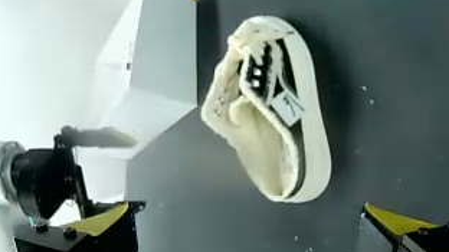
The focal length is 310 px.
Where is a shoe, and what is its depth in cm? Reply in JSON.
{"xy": [271, 111], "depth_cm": 30.0}
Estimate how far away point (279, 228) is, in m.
0.352
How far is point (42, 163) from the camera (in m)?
0.314
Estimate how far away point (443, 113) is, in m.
0.234
